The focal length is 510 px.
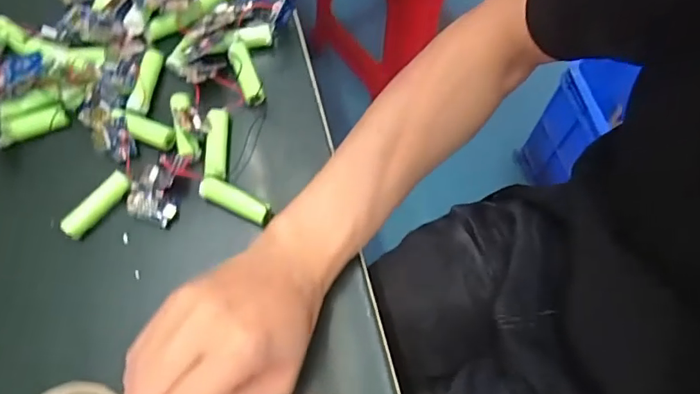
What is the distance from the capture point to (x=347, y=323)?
323mm

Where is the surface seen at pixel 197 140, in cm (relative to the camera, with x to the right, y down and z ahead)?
(-10.5, -3.9, 35.1)

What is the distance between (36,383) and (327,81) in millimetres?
1001

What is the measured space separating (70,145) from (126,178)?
0.064 meters

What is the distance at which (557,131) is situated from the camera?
1007 millimetres

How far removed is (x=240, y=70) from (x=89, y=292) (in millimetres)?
185

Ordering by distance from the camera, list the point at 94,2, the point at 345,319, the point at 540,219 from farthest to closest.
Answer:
the point at 540,219 > the point at 94,2 > the point at 345,319

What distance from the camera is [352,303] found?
1.069 feet

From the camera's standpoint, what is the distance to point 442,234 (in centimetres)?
51.8

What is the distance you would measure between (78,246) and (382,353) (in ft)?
0.700

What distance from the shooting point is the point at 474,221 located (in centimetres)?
51.7

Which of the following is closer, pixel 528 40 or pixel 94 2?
pixel 528 40

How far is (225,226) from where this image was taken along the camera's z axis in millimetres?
348

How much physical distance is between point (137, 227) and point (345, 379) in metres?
0.171

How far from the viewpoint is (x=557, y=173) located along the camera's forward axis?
3.522 feet

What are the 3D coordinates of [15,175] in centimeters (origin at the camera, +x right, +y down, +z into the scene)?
(-23.6, -1.5, 36.1)

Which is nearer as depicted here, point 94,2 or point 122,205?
point 122,205

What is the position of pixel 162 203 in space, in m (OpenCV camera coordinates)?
(-0.127, 0.004, 0.347)

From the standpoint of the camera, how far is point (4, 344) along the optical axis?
32.0 cm

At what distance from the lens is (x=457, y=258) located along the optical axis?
1.600 ft

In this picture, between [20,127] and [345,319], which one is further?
[20,127]

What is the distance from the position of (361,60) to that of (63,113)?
88.9 centimetres

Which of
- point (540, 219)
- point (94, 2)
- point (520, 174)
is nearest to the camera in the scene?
point (94, 2)
